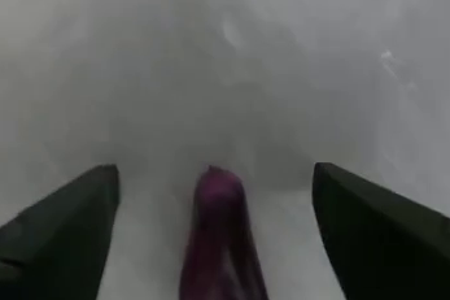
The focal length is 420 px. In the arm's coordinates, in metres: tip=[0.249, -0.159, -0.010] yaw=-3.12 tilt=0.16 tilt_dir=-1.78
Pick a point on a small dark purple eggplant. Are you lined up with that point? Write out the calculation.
Small dark purple eggplant: pixel (221, 253)
Spot straight below the gripper: (215, 179)
Error right in the picture ≈ 0.001 m
Error up in the picture ≈ -0.016 m
Picture right, in the arm's axes = (cos(yaw), sin(yaw)) = (cos(-3.12), sin(-3.12)) = (-1.000, -0.022)
Picture up, in the arm's axes = (-sin(yaw), cos(yaw)) = (0.022, -1.000)
Move = error right * picture right + error up * picture up = 0.001 * (-1.000, -0.022) + (-0.016) * (0.022, -1.000) = (-0.001, 0.016) m
Target = tip + move = (0.249, -0.159) + (-0.001, 0.016) = (0.248, -0.143) m
Distance to move = sqrt((-0.001)^2 + 0.016^2) = 0.016 m
Lined up (within 0.02 m)? 0.016 < 0.02, so yes
